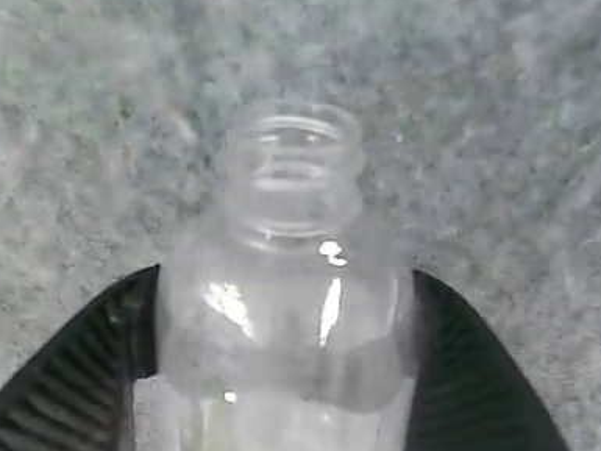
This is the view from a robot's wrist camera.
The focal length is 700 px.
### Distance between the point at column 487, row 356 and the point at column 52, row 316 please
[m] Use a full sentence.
The real-world distance between the point at column 487, row 356 and the point at column 52, row 316 is approximately 0.093 m.

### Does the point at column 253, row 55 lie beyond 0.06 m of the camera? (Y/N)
Y

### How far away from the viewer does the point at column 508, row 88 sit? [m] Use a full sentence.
From the viewpoint of this photo, the point at column 508, row 88 is 0.118 m away.

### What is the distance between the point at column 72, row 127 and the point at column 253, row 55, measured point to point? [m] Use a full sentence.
The point at column 72, row 127 and the point at column 253, row 55 are 0.037 m apart.

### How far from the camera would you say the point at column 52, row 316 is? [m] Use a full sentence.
The point at column 52, row 316 sits 0.152 m from the camera.

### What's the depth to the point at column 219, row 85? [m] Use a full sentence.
The z-distance from the camera to the point at column 219, row 85 is 0.122 m.

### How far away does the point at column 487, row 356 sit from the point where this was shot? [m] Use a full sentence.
From where the picture was taken, the point at column 487, row 356 is about 0.109 m away.

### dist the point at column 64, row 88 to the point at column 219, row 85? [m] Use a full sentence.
The segment joining the point at column 64, row 88 and the point at column 219, row 85 has a length of 0.028 m.

